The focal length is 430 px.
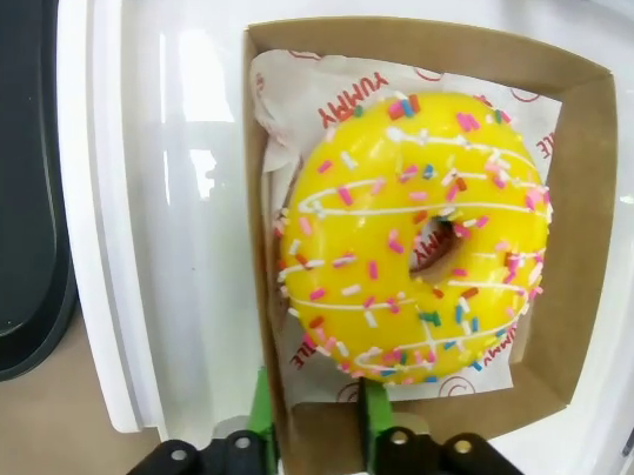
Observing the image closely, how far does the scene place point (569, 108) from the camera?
0.142 meters

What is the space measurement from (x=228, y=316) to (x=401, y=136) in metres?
0.082

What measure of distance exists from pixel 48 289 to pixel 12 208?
0.033 m

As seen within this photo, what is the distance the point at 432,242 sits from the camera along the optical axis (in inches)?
5.45

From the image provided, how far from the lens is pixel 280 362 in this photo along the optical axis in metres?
0.144

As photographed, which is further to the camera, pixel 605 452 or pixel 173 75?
pixel 605 452

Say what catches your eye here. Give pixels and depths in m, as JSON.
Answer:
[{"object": "cardboard holder", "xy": [581, 242], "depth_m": 0.146}]

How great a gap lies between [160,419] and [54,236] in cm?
7.3

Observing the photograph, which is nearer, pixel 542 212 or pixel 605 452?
pixel 542 212

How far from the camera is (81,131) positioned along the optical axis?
0.334 ft

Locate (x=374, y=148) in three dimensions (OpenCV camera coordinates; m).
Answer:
(0.015, -0.023, 0.106)

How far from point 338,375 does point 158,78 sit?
12.1cm

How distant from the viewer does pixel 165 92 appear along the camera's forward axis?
0.117 meters

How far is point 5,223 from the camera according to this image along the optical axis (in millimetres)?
123

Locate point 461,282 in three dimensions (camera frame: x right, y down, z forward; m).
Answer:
(0.044, 0.013, 0.124)

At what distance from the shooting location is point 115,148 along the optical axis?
0.108 metres

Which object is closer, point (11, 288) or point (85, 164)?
point (85, 164)

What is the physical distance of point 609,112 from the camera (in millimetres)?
128
